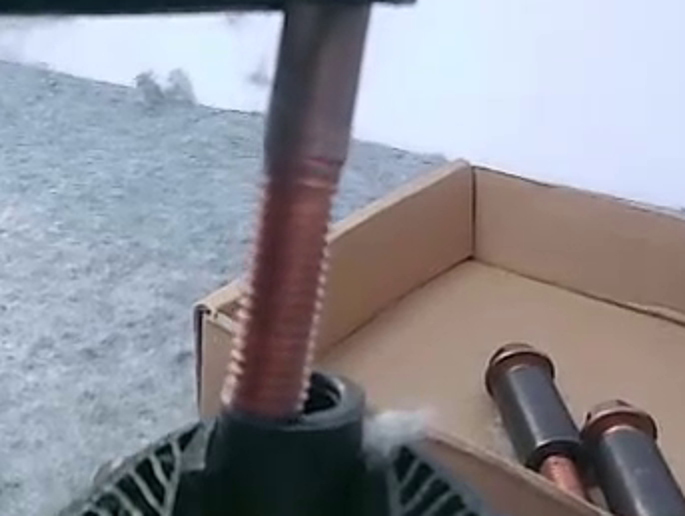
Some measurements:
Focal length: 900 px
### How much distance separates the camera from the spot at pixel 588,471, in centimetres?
It's 23 cm away.

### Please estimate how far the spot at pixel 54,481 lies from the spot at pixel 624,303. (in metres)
About 0.20 m.

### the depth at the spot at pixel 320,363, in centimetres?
I'd estimate 28 cm.

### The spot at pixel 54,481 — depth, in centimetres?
Roughly 23 cm from the viewpoint.

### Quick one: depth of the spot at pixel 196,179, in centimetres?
Approximately 42 cm.

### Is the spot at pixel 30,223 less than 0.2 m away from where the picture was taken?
No

